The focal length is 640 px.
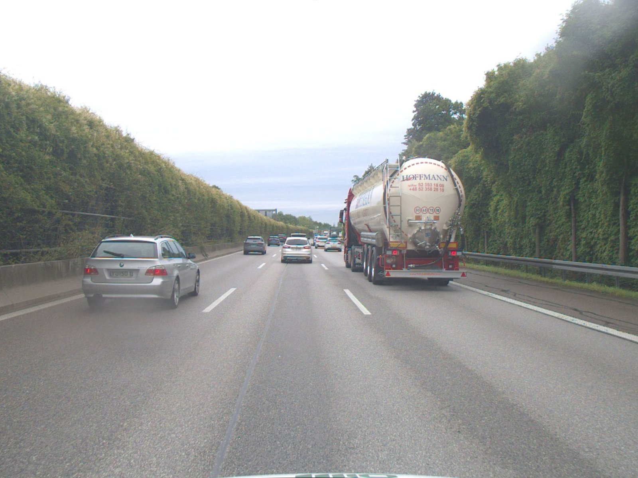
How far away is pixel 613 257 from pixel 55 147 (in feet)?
62.9

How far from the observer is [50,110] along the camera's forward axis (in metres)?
16.7

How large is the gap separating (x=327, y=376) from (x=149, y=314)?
5401mm

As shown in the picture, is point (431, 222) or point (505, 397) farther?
point (431, 222)

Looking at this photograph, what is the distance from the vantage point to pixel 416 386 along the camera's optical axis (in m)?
6.69

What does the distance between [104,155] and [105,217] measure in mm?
2153

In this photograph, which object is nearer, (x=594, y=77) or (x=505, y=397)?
(x=505, y=397)

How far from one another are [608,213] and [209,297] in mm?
15173

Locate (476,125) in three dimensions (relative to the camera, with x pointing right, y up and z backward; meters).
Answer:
(7.68, 5.28, -31.50)

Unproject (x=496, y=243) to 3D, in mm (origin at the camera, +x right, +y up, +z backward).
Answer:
(10329, -261, -37599)

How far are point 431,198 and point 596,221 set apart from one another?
10310 mm

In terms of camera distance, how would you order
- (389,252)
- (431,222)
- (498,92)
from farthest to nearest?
(498,92)
(389,252)
(431,222)

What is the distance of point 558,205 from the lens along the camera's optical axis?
2850 centimetres

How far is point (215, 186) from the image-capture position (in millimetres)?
48901

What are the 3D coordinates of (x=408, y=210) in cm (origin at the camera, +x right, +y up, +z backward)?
(246, 74, -1772)

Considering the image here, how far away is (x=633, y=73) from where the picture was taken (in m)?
18.9

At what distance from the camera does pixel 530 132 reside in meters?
27.9

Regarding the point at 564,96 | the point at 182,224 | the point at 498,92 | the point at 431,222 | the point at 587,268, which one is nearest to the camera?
the point at 431,222

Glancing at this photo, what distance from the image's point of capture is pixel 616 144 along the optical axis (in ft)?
71.1

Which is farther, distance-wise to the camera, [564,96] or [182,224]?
[182,224]

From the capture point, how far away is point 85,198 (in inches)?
763

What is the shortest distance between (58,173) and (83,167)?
1.99 meters

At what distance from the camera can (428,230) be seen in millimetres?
17670
